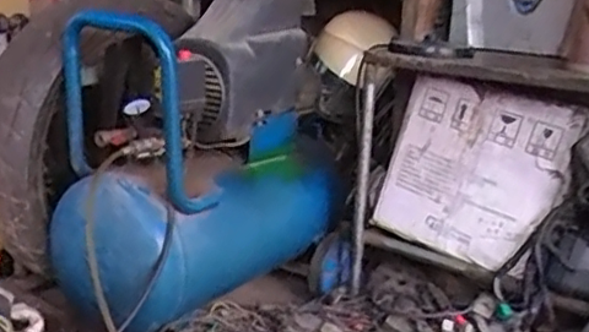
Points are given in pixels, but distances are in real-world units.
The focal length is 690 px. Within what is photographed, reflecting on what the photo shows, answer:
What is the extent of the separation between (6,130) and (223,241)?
0.401 meters

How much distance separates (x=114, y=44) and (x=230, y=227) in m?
0.573

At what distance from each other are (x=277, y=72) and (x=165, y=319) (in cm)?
52.7

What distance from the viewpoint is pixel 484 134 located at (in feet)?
4.032

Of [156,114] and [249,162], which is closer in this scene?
[156,114]

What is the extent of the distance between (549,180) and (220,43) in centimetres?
61.1

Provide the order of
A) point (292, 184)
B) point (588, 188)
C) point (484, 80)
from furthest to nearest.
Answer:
point (292, 184) > point (484, 80) > point (588, 188)

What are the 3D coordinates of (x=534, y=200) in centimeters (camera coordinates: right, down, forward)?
(40.7, 5.8, 119.3)

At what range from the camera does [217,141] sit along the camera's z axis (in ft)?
4.094

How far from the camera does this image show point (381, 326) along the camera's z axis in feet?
4.103

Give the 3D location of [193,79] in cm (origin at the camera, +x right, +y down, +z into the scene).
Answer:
(-17.5, -15.1, 118.8)

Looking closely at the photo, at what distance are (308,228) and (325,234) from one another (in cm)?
9.0

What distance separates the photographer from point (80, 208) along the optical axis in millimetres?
1110

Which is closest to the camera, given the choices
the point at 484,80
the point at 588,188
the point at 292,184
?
the point at 588,188

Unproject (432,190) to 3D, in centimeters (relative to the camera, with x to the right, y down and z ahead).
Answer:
(25.5, 4.5, 128.9)

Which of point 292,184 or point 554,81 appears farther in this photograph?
point 292,184

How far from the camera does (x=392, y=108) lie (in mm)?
1550

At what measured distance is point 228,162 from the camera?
126.1 cm

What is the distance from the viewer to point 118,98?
1.502m

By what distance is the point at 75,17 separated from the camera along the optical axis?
1.115 meters

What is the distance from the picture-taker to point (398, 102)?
152.7 cm

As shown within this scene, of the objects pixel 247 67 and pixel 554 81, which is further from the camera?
pixel 247 67

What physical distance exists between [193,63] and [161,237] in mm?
313
